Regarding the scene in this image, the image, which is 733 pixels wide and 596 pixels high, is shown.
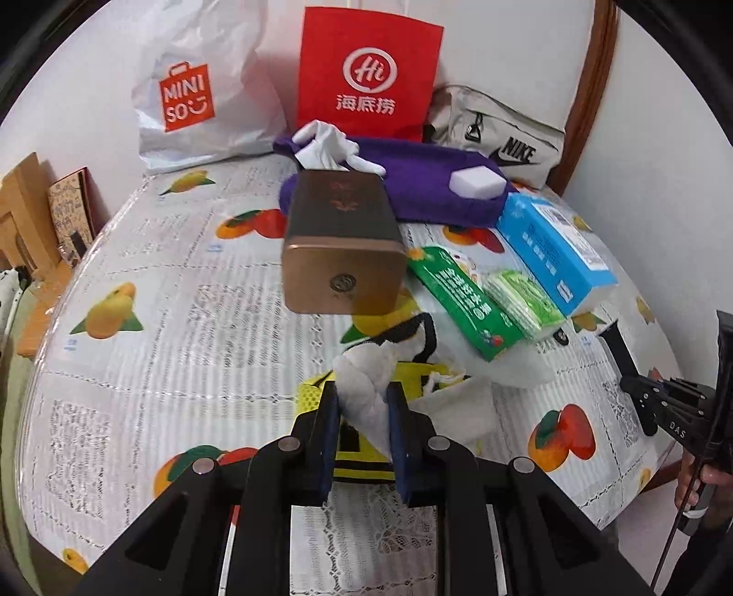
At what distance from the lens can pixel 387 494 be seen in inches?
5.40

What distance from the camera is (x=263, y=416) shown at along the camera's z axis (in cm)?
15.5

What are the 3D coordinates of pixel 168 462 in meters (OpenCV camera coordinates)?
(-0.116, 0.086, 0.123)

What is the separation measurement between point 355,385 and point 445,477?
61 mm

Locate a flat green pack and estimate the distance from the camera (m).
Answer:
[463,303], 0.220 m

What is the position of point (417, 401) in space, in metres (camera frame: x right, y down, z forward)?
(0.028, 0.041, 0.134)

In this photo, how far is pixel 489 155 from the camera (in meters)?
0.444

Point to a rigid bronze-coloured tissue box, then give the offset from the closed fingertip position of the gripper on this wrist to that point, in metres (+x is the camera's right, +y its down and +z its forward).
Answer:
(341, 243), offset (-0.012, -0.080, 0.035)

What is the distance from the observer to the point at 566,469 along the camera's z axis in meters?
0.149

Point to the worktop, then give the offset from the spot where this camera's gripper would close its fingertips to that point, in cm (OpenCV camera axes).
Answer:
[161,367], offset (-14.0, -0.1, 2.8)

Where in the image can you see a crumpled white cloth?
[367, 390]

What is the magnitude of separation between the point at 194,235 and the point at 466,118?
50.5 centimetres

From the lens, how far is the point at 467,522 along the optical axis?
0.153ft

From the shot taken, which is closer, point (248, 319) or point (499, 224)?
point (248, 319)

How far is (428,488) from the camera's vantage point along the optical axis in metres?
0.064

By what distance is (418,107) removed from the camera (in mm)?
381

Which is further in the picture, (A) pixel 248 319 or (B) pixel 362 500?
(A) pixel 248 319

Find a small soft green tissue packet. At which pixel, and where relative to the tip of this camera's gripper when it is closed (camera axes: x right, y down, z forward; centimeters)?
(525, 303), offset (13.6, -4.8, 7.6)

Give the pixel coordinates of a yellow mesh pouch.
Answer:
[316, 394]

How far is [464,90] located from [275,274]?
49.2 centimetres

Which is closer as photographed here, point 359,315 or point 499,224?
point 359,315

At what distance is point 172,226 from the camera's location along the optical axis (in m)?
0.252

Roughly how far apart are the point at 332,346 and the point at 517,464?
14.5 cm
